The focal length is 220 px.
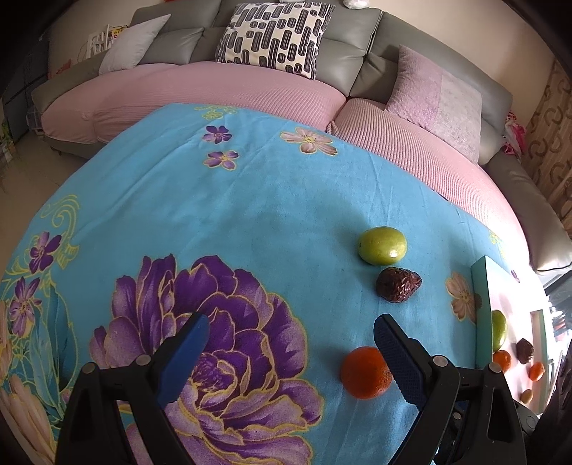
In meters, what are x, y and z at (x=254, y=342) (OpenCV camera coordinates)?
(-0.025, 0.062, 0.140)

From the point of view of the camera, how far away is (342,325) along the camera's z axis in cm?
16.2

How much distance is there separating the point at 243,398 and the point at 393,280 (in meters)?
0.148

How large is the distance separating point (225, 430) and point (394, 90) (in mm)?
889

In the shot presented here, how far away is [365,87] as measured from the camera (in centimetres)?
65.4

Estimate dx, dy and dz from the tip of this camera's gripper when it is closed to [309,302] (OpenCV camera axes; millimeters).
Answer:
(16, 4, 37)

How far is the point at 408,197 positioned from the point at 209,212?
10.60 inches

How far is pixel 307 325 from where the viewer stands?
15.6 cm

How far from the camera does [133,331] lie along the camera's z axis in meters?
0.120

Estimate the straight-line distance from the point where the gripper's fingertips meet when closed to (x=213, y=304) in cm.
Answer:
5.6

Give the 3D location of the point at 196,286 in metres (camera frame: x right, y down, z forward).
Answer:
(-0.069, 0.025, 0.151)

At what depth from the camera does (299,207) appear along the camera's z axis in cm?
22.0

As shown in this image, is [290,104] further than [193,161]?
Yes

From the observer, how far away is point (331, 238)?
20.8cm

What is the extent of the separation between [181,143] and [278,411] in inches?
12.00

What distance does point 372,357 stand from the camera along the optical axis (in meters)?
0.123

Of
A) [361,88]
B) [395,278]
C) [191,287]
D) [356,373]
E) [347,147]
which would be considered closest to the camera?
[356,373]

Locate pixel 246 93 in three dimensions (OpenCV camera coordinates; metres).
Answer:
(-0.098, -0.358, 0.394)

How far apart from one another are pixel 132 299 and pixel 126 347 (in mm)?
37

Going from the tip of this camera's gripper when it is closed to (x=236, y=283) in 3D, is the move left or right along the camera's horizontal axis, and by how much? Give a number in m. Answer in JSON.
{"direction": "left", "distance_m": 0.040}

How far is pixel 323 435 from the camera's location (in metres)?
0.113

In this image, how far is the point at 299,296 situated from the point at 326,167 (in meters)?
0.182

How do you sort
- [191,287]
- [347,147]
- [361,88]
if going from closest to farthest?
[191,287] < [347,147] < [361,88]

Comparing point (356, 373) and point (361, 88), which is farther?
point (361, 88)

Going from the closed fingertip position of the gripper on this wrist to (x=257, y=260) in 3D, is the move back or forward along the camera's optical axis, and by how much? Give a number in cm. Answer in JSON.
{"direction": "forward", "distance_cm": 4.7}

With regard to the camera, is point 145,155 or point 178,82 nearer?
point 145,155

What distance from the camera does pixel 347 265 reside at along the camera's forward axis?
19.6 centimetres
